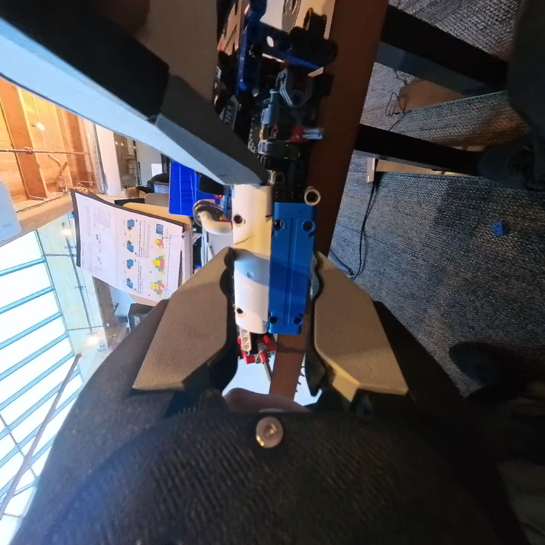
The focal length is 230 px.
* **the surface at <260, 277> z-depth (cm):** 14.0
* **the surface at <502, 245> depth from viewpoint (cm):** 58.2
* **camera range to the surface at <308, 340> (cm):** 7.6
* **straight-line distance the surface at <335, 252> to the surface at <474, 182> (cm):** 64.5
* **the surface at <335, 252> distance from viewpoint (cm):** 122.0
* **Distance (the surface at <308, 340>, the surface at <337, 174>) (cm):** 12.1
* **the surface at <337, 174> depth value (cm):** 15.3
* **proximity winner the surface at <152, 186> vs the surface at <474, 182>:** surface at <474, 182>
